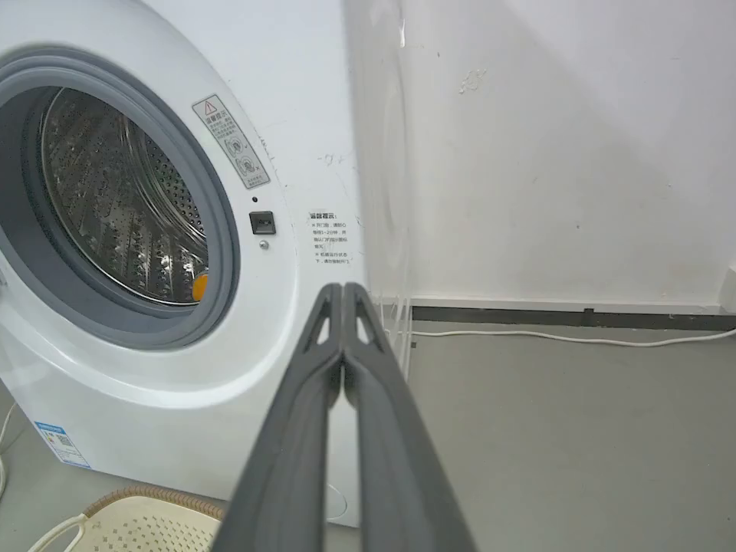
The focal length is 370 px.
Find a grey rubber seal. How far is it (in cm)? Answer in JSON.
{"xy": [142, 324], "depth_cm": 49.8}
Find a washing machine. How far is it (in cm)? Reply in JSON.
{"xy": [136, 248], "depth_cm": 60.4}
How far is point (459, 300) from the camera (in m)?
0.897
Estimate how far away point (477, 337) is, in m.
0.873
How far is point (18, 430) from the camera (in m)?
0.796
